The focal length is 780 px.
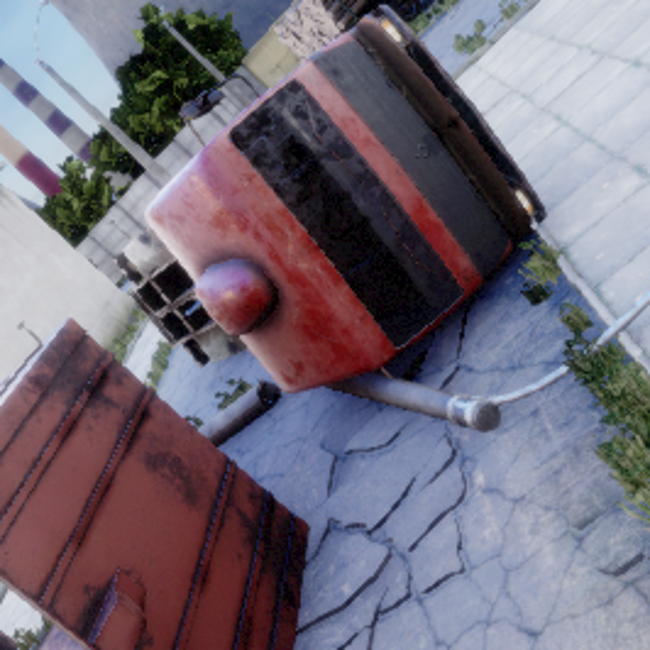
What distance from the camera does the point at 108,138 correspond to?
48363mm

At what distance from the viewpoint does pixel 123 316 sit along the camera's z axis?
29.9 metres

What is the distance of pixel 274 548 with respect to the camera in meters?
7.17

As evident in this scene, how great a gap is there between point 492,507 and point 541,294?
2399 mm

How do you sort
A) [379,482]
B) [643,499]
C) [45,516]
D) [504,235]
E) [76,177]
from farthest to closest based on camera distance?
[76,177]
[504,235]
[379,482]
[45,516]
[643,499]

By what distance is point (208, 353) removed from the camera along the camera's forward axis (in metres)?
14.9

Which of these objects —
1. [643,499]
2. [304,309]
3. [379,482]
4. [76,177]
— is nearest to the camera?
[643,499]

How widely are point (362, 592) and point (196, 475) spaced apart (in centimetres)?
168

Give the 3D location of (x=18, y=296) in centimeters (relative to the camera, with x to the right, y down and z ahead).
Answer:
(-1046, -97, 2510)

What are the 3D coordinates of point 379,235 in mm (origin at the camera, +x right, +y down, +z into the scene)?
(513, -961, 8498)

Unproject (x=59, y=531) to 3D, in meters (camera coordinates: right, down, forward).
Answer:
(-1.89, 1.46, 5.35)

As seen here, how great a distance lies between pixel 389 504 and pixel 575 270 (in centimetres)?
278

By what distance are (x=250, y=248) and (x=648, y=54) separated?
5716 millimetres

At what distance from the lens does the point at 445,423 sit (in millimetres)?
7463

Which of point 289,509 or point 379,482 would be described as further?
point 289,509

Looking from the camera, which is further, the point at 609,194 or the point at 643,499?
the point at 609,194

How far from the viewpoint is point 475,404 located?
22.1 feet

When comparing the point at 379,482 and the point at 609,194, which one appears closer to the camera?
the point at 379,482

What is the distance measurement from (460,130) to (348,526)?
13.9 ft

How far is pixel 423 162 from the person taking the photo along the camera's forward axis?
8153mm

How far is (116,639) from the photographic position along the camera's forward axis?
504 cm

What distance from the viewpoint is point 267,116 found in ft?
29.7

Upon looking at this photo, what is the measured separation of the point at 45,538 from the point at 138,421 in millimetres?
1646
